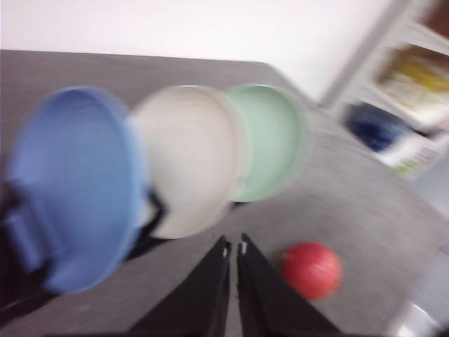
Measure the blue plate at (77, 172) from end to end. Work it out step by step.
Actual size ≈ 20.3 cm
Edge pixels: (76, 87), (79, 290)
Size in the image = √((79 − 76)² + (290 − 87)²) = 203 px
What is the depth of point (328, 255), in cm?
46.0
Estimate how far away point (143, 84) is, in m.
0.715
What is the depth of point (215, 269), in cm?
9.6
